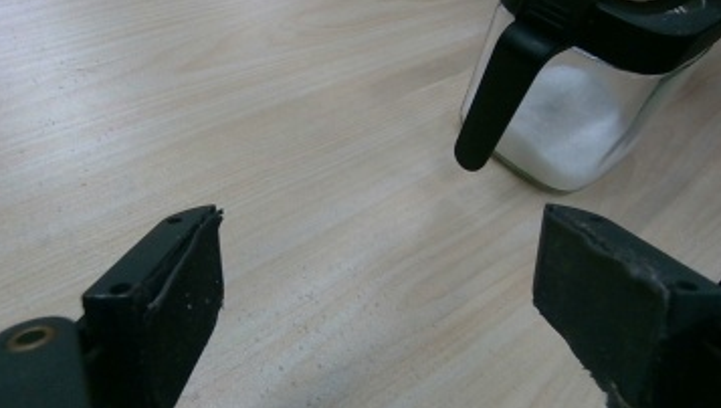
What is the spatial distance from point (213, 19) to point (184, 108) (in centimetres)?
9.3

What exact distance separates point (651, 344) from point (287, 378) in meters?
0.10

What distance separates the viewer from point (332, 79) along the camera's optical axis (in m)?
0.25

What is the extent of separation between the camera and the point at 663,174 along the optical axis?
0.749 ft

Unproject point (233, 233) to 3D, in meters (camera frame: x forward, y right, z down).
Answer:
(0.173, -0.051, 0.012)

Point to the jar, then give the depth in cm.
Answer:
(584, 108), 17.7 cm

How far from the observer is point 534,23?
0.503 feet

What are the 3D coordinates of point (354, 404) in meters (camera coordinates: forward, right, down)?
(0.138, -0.002, 0.063)

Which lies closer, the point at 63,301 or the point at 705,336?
the point at 705,336

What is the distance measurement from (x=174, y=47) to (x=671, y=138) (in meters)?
0.29

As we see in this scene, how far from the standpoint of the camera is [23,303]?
14.4 cm

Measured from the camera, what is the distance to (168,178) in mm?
187

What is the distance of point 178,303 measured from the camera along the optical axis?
73 mm

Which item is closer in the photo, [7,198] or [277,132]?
[7,198]

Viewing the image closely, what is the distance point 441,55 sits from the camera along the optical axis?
281 mm

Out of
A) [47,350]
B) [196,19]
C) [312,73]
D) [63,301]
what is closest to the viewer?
[47,350]

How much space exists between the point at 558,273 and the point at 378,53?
0.21 m

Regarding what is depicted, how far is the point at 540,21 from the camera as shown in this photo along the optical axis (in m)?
0.15
